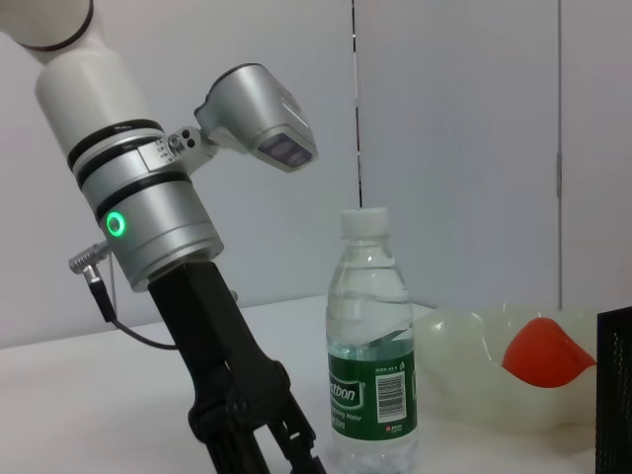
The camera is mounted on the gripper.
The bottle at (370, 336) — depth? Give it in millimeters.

386 mm.

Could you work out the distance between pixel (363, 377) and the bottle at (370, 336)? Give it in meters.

0.027 m.

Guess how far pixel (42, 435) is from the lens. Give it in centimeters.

50.0 cm.

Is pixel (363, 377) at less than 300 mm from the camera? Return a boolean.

False

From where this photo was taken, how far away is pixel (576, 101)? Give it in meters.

0.626 m.

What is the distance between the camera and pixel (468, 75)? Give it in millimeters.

759 mm.

